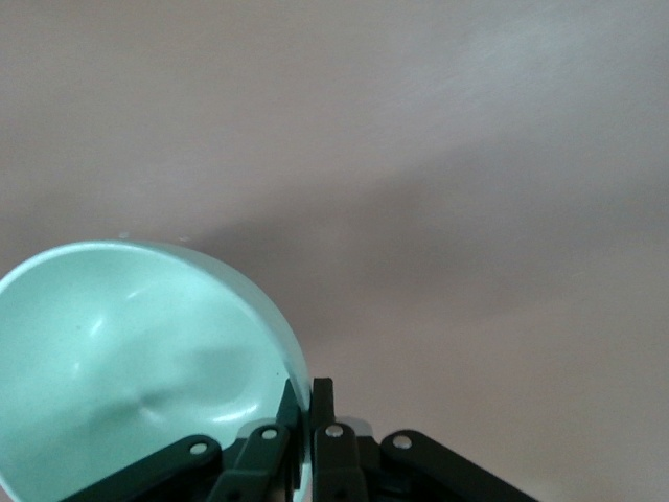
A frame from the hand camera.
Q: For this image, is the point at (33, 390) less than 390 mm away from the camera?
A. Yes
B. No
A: A
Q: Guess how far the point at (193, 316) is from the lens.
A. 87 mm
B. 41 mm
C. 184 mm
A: C
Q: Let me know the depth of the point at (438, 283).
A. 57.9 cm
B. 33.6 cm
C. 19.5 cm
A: B
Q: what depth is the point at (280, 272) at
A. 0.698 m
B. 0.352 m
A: B
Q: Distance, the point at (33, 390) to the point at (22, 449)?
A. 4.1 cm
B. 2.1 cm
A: B
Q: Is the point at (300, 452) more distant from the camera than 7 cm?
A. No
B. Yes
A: B
